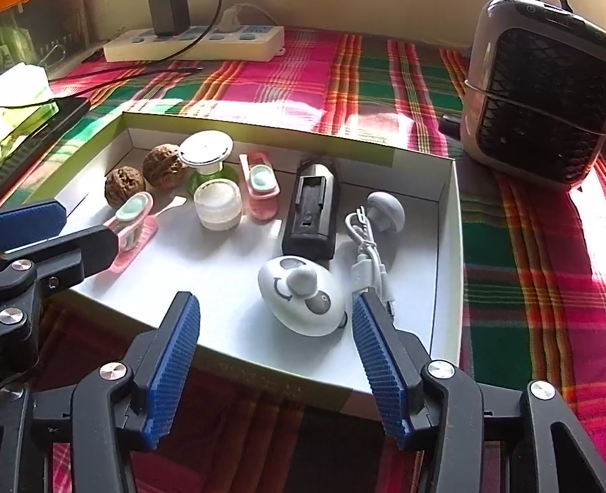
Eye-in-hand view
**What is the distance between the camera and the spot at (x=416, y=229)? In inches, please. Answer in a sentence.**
From the look of it, the spot at (x=416, y=229) is 8 inches from the camera.

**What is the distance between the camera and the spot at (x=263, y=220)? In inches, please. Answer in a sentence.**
From the look of it, the spot at (x=263, y=220) is 8 inches from the camera.

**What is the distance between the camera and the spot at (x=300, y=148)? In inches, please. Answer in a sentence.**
From the look of it, the spot at (x=300, y=148) is 9 inches from the camera.

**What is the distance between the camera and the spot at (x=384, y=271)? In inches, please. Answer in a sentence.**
From the look of it, the spot at (x=384, y=271) is 7 inches from the camera.

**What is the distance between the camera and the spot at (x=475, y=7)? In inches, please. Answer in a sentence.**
From the look of it, the spot at (x=475, y=7) is 15 inches from the camera.

